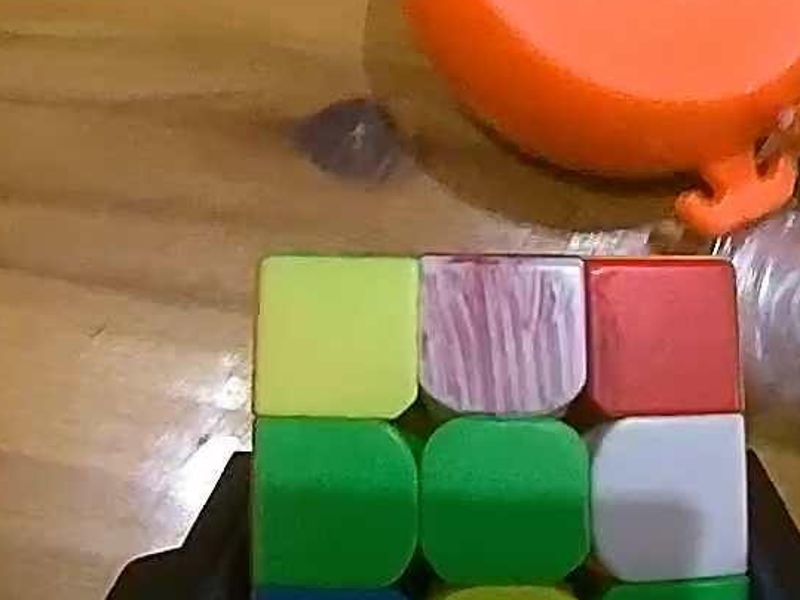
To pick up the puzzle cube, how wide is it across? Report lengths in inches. It's about 0.7 in across.
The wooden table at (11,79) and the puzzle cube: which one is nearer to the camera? I'd say the puzzle cube.
